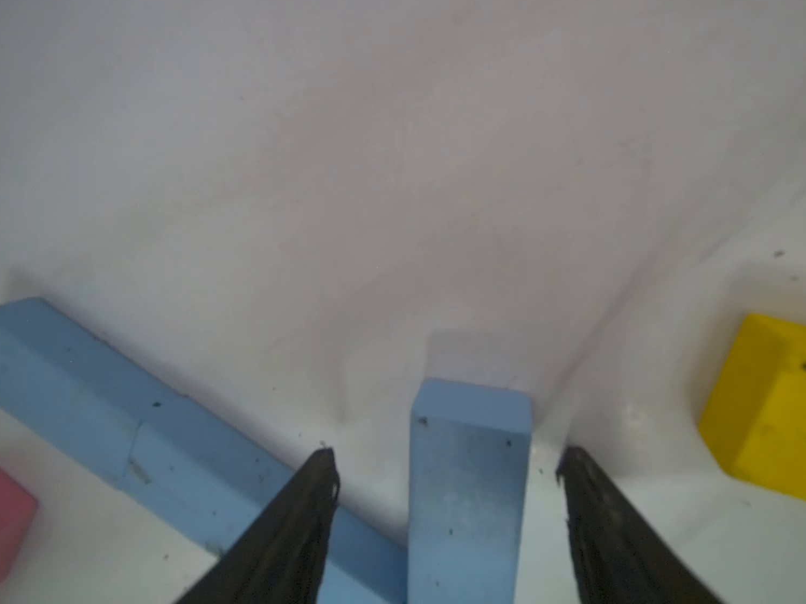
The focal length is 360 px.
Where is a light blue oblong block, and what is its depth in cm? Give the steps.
Pixel: (470, 423)
Edges: (409, 491), (524, 493)
Span in pixels = √((524 - 409)² + (493 - 491)²) = 115 px
Physical span ≈ 2.9 cm
Distance from the camera = focal length · physical span / span in pixels = 360 · 2.9 / 115 = 9.1 cm
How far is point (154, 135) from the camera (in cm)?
9.7
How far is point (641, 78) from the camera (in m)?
0.073
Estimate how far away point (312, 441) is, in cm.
11.3
